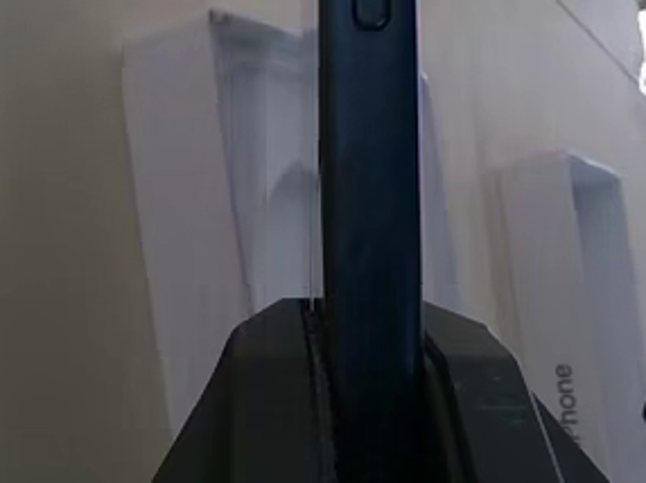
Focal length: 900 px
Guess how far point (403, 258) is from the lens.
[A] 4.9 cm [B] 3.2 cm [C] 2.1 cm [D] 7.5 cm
[D]
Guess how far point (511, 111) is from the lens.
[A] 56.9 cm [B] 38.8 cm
[B]
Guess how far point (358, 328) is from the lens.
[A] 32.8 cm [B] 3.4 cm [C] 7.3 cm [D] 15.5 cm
[C]
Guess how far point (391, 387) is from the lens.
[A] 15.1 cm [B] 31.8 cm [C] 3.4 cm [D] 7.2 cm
[D]
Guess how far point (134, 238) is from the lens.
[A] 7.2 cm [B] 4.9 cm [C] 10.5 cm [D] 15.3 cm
[D]
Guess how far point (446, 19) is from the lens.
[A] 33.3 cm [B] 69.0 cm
[A]
